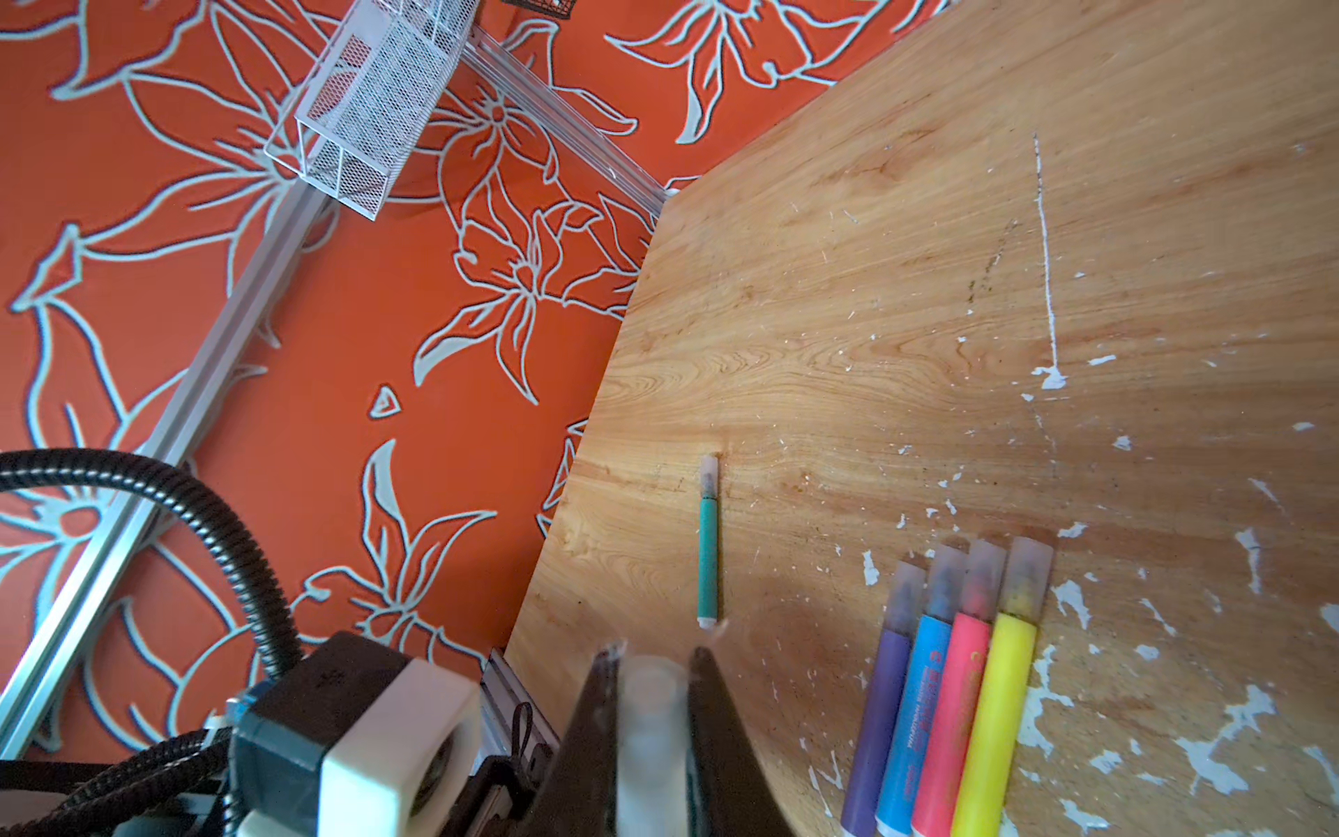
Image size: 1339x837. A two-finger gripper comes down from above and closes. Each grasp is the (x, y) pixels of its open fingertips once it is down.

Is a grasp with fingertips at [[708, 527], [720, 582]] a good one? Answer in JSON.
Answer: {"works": false, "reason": "too_narrow"}

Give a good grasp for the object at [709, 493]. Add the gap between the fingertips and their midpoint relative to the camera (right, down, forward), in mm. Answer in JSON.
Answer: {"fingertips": [[693, 539], [737, 525]], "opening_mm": 53, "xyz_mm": [52, 103, 404]}

